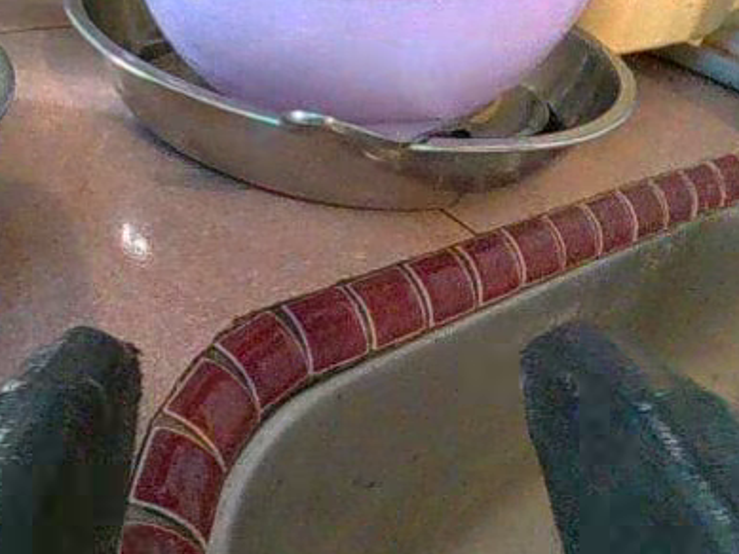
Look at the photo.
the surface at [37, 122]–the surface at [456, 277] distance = 14 cm
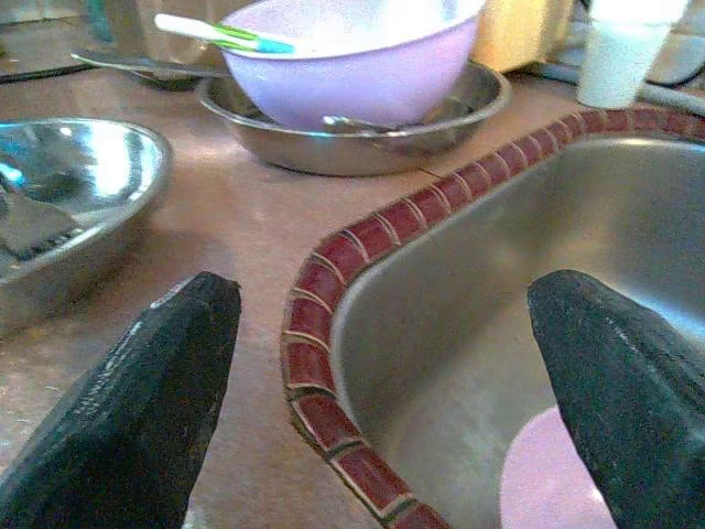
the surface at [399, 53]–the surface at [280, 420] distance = 16 cm
